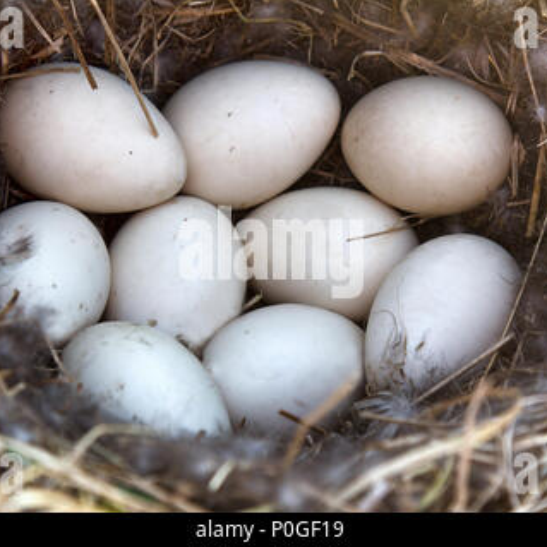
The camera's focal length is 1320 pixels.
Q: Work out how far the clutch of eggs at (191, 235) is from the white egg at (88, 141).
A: Roughly 4 cm
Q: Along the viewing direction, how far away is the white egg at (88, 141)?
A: Roughly 40 cm
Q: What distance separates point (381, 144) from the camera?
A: Roughly 41 cm
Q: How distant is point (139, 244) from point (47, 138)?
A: Roughly 4 cm
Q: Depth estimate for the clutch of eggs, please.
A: Roughly 41 cm
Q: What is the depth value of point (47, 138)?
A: Roughly 40 cm
